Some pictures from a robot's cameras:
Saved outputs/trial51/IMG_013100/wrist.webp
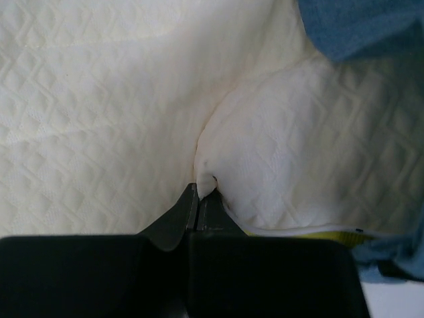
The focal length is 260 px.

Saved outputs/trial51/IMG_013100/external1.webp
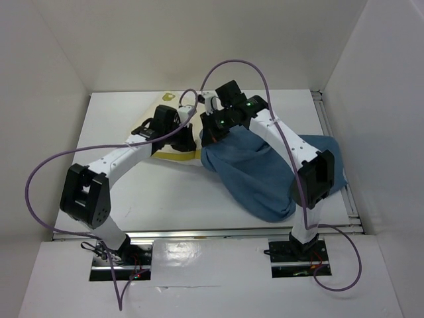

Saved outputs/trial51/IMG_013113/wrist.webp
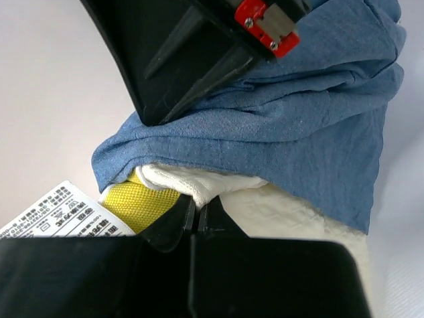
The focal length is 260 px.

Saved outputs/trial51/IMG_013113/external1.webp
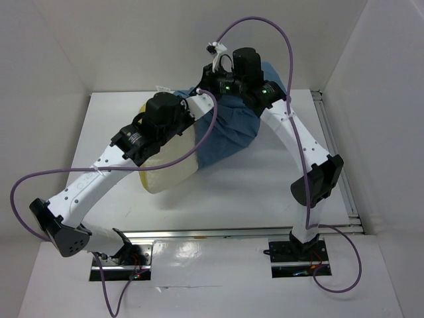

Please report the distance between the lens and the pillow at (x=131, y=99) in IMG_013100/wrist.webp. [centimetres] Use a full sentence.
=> The pillow at (x=131, y=99) in IMG_013100/wrist.webp appears at a camera distance of 17.9 cm.
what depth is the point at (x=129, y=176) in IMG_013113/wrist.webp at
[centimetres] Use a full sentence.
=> In camera coordinates, the point at (x=129, y=176) in IMG_013113/wrist.webp has a depth of 13.6 cm.
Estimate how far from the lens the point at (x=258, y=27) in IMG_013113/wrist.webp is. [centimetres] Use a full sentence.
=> The distance between the lens and the point at (x=258, y=27) in IMG_013113/wrist.webp is 7.1 cm.
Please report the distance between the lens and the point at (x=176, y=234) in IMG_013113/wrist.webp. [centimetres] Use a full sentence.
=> The camera sees the point at (x=176, y=234) in IMG_013113/wrist.webp at a depth of 7.8 cm.
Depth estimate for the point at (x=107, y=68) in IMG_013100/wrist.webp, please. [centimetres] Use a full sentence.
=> The camera sees the point at (x=107, y=68) in IMG_013100/wrist.webp at a depth of 17.6 cm.
